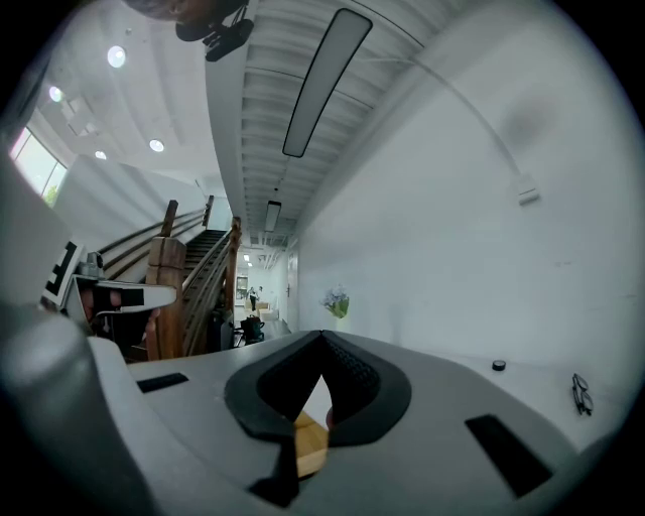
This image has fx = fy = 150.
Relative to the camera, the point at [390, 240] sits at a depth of 89 centimetres.
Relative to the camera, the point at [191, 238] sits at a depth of 325 centimetres.
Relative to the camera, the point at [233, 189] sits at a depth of 196 centimetres.
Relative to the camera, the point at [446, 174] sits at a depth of 54 centimetres.
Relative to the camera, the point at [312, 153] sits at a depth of 167 centimetres.
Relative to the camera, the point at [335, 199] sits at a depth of 170 centimetres.
